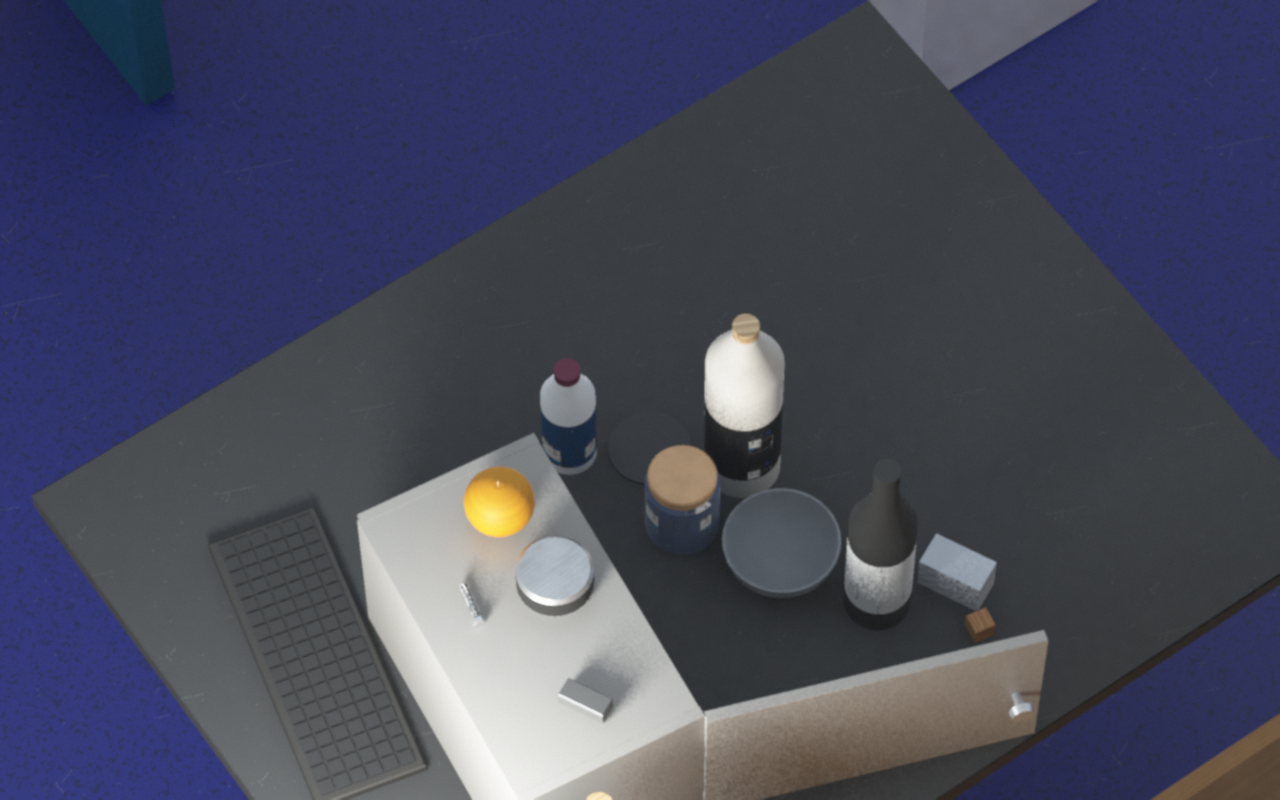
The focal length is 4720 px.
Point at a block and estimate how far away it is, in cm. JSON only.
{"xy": [585, 700], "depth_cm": 503.2}
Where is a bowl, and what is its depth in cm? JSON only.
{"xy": [781, 542], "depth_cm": 540.4}
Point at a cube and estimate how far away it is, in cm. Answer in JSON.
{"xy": [980, 625], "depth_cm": 532.6}
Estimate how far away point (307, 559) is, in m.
5.38
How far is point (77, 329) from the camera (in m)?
6.50
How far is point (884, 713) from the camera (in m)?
5.14
